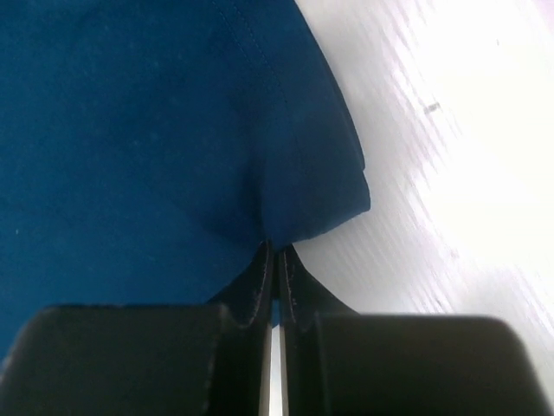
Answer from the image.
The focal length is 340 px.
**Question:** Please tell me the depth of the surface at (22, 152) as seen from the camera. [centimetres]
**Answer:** The surface at (22, 152) sits about 15.9 centimetres away.

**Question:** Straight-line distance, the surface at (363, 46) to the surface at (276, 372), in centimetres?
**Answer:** Just about 11.7 centimetres.

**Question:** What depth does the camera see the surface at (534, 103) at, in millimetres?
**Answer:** 116 millimetres or so.

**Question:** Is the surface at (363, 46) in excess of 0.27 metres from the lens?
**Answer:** no

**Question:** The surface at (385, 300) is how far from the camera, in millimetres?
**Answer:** Estimated at 151 millimetres.

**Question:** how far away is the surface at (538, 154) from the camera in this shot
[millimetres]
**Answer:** The depth is 121 millimetres.

